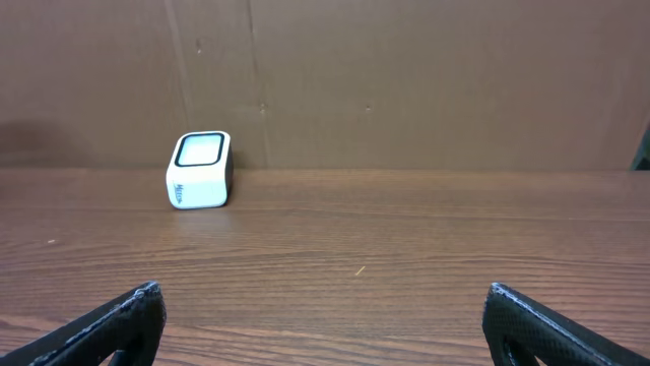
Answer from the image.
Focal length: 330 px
From where this photo was taken, how far away is the surface at (502, 50) in centimetres? A rough figure will do. Answer: ~54 cm
Check whether the surface at (355, 310) lies at a greater depth than the surface at (499, 255). True or false? Answer: false
Quick one: depth of the surface at (575, 134) in centimetres? A rough figure will do. Answer: ~59 cm
Which object lies further away from the lens, the surface at (439, 270) or the surface at (326, 137)? Answer: the surface at (326, 137)
Depth estimate for the surface at (15, 227), please. I need it in centimetres. A rough figure will do. Answer: ~49 cm
